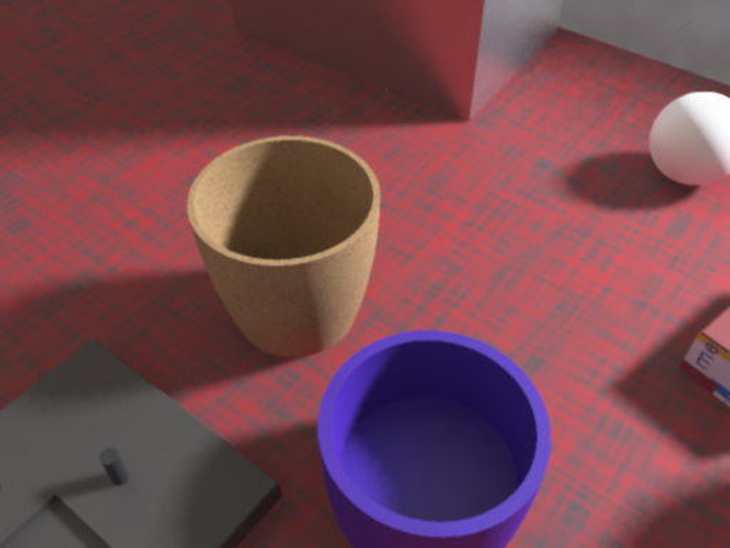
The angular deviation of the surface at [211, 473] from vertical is 90 degrees.
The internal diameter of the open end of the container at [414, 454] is 57 mm.
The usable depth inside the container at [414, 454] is 30 mm.
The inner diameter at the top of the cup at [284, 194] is 58 mm.
